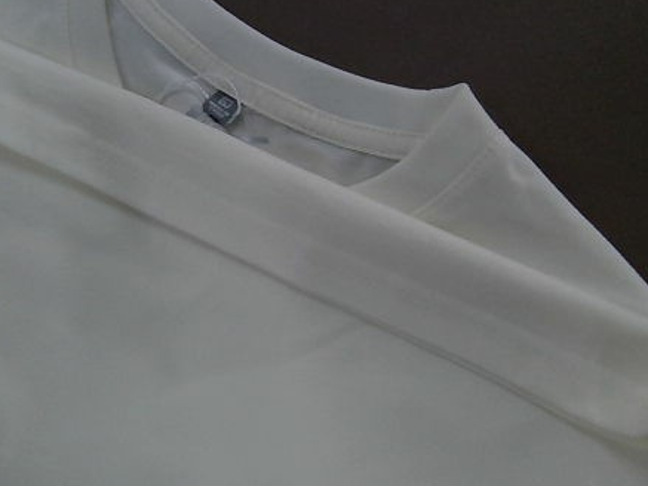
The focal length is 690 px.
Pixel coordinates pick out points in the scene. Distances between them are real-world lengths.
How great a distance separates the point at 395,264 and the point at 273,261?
2.00 inches

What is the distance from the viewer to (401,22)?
10.85 inches

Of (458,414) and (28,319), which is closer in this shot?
(458,414)

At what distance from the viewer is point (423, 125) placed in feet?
0.896

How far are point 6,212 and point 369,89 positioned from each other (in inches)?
6.87

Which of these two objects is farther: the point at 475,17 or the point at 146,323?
the point at 146,323

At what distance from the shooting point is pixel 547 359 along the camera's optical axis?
0.866 feet

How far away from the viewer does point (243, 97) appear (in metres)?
0.287

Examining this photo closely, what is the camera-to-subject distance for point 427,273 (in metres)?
0.268

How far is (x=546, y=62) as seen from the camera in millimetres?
265

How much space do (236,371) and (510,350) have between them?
0.111 metres

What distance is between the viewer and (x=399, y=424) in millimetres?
275

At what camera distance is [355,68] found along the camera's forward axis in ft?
0.916

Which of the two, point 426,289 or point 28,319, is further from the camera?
point 28,319

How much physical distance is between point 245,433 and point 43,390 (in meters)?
0.089

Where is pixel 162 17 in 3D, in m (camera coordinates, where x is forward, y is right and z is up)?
(0.293, -0.069, 0.097)

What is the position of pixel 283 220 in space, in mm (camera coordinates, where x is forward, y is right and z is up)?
(279, -16, 9)

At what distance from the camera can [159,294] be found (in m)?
0.294

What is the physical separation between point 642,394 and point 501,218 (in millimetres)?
83

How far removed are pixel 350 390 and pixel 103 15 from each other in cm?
19.3

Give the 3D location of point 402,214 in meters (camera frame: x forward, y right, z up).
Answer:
(0.270, 0.031, 0.011)
